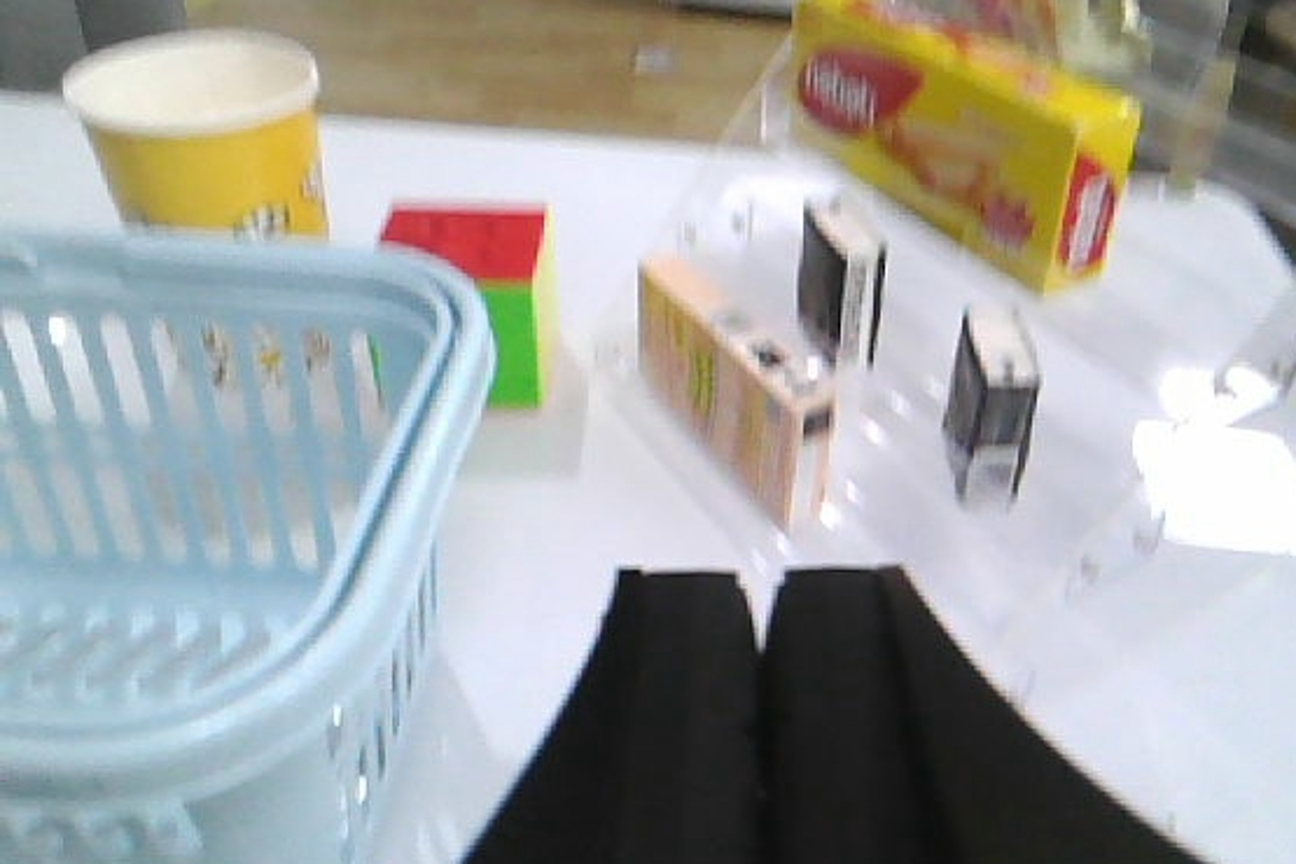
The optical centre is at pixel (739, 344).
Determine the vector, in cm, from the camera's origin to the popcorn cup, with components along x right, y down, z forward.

(-26.9, -11.4, 57.7)

